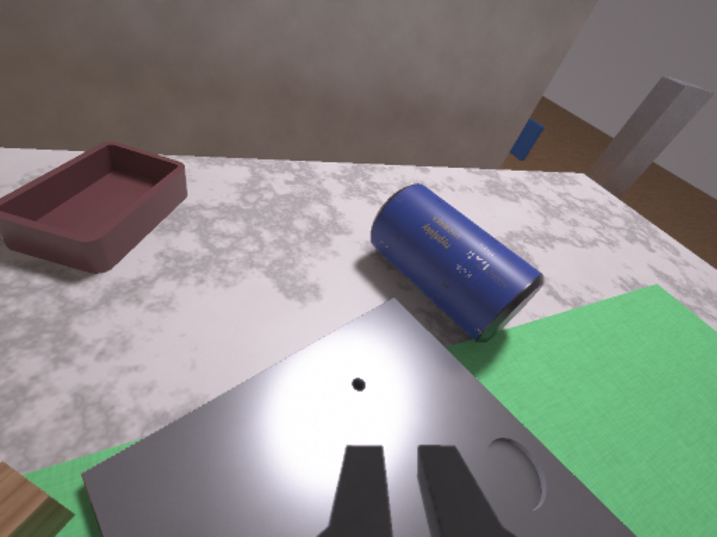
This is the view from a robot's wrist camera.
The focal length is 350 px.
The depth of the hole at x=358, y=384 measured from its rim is 0.3 in.
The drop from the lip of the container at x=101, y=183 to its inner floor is 0.9 in.
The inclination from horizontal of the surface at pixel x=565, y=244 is 0 degrees.
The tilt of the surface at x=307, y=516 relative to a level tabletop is 0 degrees.
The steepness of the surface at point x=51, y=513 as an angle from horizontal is 90 degrees.
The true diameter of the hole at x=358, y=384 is 0.4 in.
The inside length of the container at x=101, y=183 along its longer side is 3.9 in.
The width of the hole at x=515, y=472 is 1.4 in.
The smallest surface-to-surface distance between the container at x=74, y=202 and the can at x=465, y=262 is 6.2 in.
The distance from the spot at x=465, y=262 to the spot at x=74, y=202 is 11.2 in.
